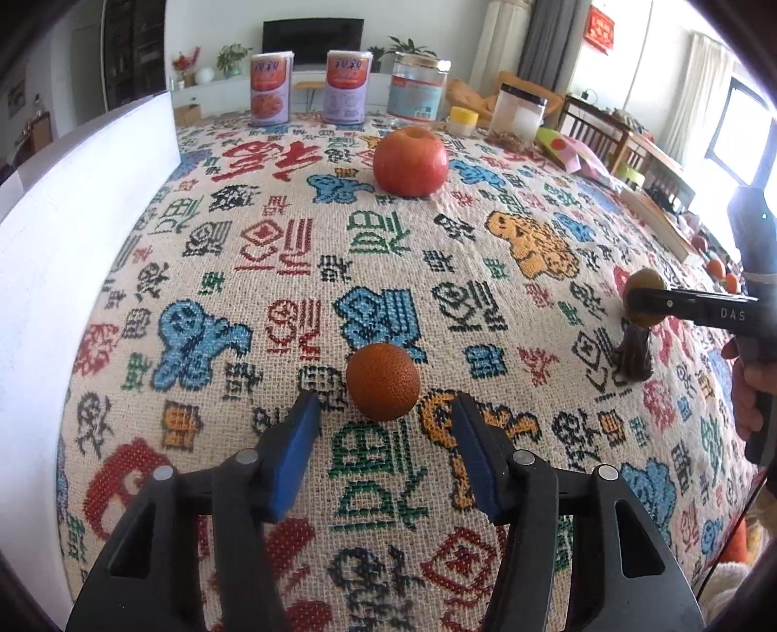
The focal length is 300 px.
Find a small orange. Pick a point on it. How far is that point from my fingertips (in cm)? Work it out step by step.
Where the fingertips would meet: at (384, 400), depth ≈ 13.1 cm
Small orange: at (383, 382), depth ≈ 10.6 cm
Ahead = object depth - fingertip depth = 10.6 - 13.1 = -2.5 cm
Right of the fingertips ≈ 0.0 cm
Down from the fingertips ≈ -1.3 cm
Straight-line distance = √(ahead² + right² + down²) = √((-2.5)² + 0.0² + (-1.3)²) = 2.8 cm
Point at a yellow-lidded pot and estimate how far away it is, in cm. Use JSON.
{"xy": [463, 121], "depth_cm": 38.9}
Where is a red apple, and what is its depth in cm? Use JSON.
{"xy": [411, 161], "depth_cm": 20.9}
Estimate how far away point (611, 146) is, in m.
1.30
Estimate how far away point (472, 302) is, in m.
0.17
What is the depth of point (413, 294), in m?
0.17
